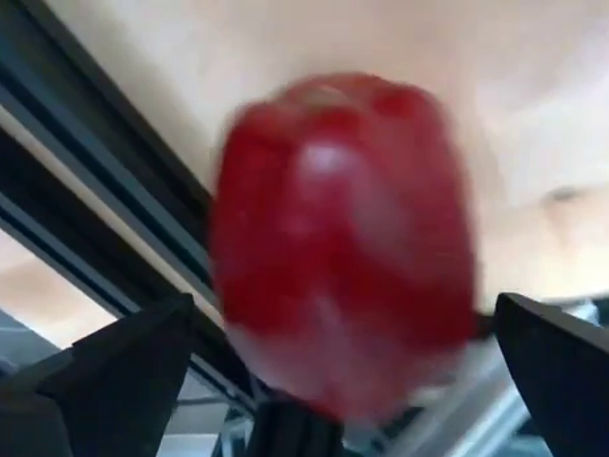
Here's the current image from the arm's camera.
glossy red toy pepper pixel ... <340, 237>
